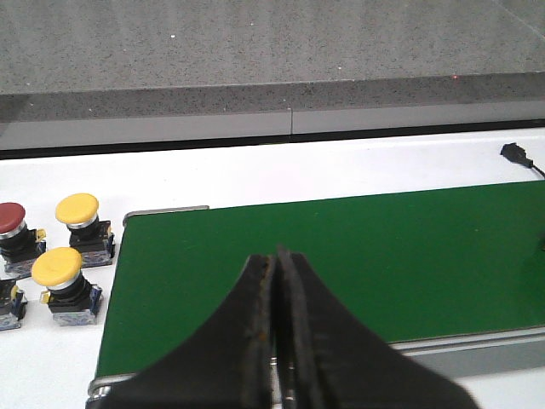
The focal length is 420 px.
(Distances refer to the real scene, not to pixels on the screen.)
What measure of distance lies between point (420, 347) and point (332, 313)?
0.26 metres

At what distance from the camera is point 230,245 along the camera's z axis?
36.5cm

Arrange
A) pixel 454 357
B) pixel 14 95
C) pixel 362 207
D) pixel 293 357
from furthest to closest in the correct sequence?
1. pixel 14 95
2. pixel 362 207
3. pixel 454 357
4. pixel 293 357

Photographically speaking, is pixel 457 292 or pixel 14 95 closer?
pixel 457 292

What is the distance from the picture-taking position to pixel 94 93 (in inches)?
20.20

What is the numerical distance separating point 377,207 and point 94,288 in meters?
0.27

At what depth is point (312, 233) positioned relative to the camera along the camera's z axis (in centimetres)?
37.5

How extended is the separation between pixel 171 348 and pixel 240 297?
23.5cm

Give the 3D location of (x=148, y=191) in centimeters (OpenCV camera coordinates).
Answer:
(-15.5, 0.7, 51.9)

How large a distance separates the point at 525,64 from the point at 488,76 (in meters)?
0.06

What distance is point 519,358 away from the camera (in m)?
0.35

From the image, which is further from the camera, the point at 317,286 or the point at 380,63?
the point at 380,63

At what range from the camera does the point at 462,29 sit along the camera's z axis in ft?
2.13

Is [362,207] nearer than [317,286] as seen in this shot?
No

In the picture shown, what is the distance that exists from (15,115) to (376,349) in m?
0.58

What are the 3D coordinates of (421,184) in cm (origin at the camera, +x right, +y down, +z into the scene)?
(18.5, -0.1, 52.4)

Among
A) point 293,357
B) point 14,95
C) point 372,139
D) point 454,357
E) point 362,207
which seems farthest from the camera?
point 372,139

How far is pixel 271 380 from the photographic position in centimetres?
7.7

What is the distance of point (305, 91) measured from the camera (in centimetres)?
53.5

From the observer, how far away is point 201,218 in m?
0.39

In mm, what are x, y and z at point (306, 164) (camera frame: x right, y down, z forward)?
(44, -29, 556)

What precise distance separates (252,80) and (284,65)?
5.9 cm

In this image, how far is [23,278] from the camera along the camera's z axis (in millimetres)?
420
